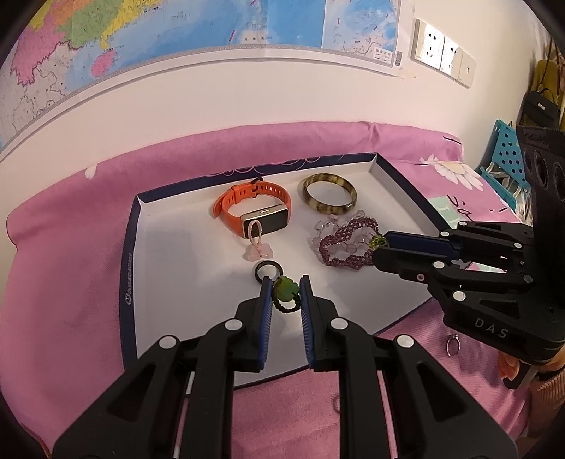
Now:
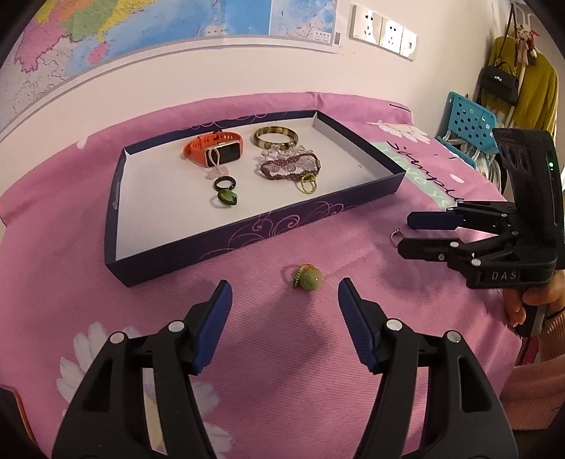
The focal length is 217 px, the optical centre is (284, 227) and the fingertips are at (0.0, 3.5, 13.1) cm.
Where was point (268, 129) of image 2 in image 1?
[320, 176]
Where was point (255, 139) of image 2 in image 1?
[304, 192]
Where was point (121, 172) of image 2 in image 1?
[134, 236]
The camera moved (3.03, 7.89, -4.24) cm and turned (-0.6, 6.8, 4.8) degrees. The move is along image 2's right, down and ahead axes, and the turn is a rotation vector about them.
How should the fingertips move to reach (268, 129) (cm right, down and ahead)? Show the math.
In image 1: (320, 176)
Lens distortion: too large to triangulate
Estimated depth ≈ 29.4 cm
Right of the camera ≈ -2.3 cm
Down from the camera ≈ -14.4 cm
Offset = (right, down, depth) − fingertips = (-2.3, -14.4, 29.4) − (0.0, 3.5, 13.1) = (-2.3, -17.9, 16.3) cm
Between the fingers? no
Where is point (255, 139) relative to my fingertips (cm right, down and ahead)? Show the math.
In image 1: (304, 192)
Lens distortion: too large to triangulate
Estimated depth ≈ 26.8 cm
Right of the camera ≈ -3.9 cm
Down from the camera ≈ -11.7 cm
Offset = (right, down, depth) − fingertips = (-3.9, -11.7, 26.8) − (0.0, 3.5, 13.1) = (-3.9, -15.2, 13.7) cm
Between the fingers? no
